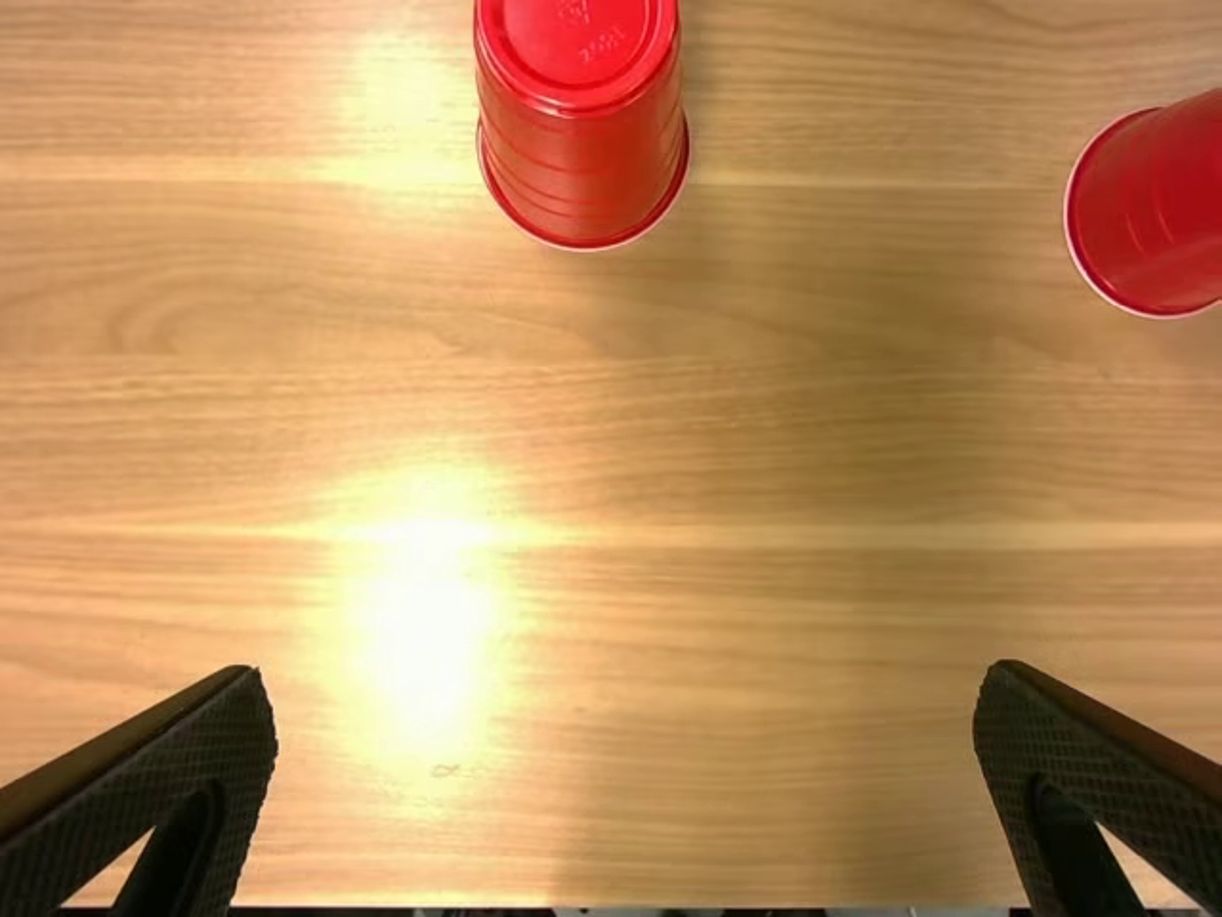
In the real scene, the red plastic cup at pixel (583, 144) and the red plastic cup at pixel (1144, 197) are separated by 24 centimeters, point to point.
